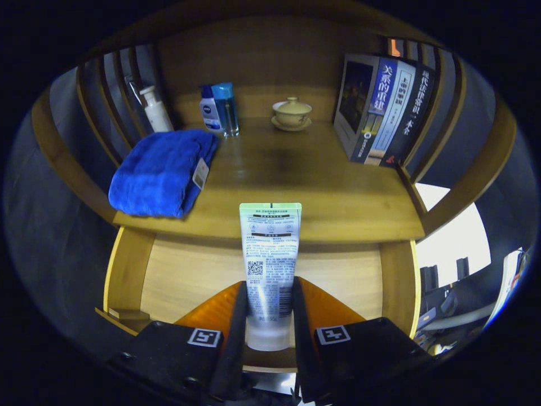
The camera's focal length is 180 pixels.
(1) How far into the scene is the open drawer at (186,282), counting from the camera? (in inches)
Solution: Approximately 12 in.
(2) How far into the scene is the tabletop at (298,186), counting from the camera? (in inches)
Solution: Approximately 11 in.
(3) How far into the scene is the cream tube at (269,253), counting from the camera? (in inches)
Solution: Approximately 5 in.
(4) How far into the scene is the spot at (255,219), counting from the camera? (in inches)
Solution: Approximately 4 in.
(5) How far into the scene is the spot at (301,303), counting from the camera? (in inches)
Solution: Approximately 4 in.
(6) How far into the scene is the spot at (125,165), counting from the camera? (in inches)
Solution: Approximately 9 in.
